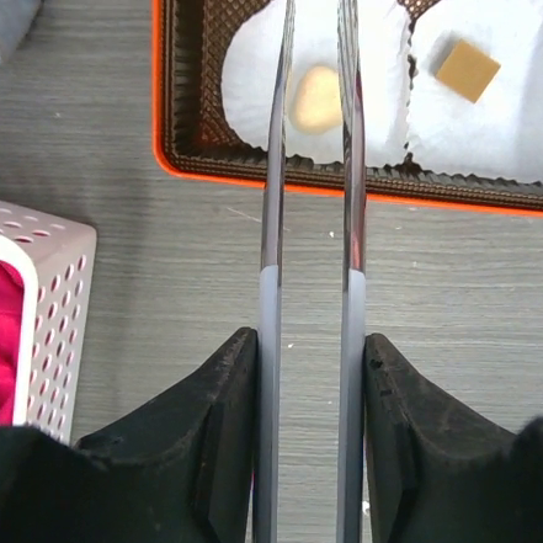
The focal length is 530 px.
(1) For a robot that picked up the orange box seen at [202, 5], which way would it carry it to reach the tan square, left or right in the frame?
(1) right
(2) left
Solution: 1
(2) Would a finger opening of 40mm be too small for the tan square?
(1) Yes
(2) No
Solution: 2
